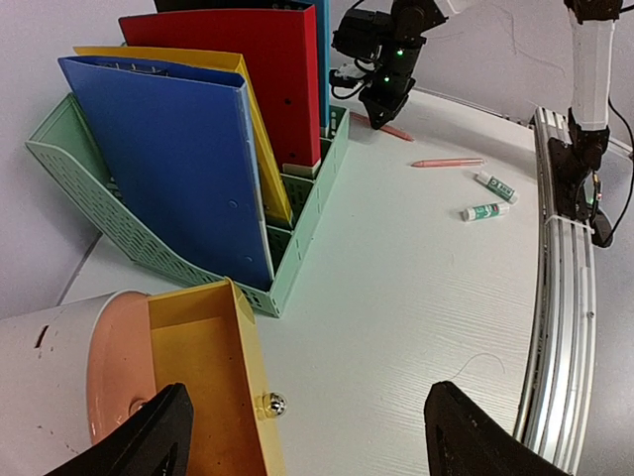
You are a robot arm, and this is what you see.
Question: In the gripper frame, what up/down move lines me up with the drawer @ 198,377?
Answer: It's 0.172 m down.

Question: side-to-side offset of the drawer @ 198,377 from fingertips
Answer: Just about 0.108 m to the left.

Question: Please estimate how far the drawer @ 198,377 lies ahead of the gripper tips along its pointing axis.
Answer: 0.150 m in the pointing direction.

